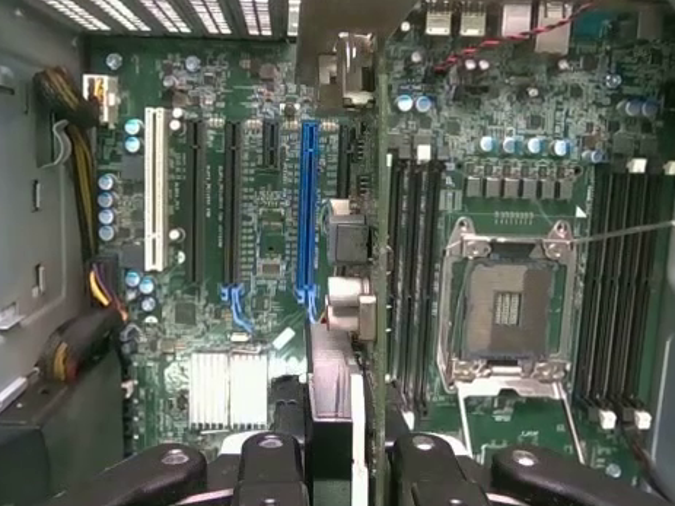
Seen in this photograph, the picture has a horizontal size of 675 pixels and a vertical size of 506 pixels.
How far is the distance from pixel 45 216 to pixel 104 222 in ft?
0.143

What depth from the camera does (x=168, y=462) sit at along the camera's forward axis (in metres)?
0.098

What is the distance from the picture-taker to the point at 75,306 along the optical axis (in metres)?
0.297

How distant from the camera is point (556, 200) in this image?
12.93 inches

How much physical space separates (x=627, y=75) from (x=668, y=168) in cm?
5.6

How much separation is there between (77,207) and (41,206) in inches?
1.63

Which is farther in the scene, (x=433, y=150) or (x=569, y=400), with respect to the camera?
(x=569, y=400)

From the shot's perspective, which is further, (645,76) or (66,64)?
(645,76)

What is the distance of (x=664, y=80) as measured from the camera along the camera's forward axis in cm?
32.3

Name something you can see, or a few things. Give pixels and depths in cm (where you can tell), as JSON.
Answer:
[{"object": "bare silver processor socket", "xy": [513, 305], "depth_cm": 33.6}, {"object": "gpu", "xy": [333, 238]}, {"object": "green motherboard", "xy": [260, 226], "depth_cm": 31.6}]

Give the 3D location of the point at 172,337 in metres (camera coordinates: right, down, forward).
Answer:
(-0.093, 0.048, 0.322)

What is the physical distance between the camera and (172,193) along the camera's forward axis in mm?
308

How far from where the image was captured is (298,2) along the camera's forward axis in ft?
0.749

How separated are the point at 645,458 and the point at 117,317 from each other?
0.308m

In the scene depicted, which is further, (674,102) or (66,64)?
(674,102)

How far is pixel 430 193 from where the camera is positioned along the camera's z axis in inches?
12.57

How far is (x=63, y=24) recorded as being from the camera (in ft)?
0.864

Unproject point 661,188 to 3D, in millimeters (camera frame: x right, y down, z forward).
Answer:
(180, -36, 328)
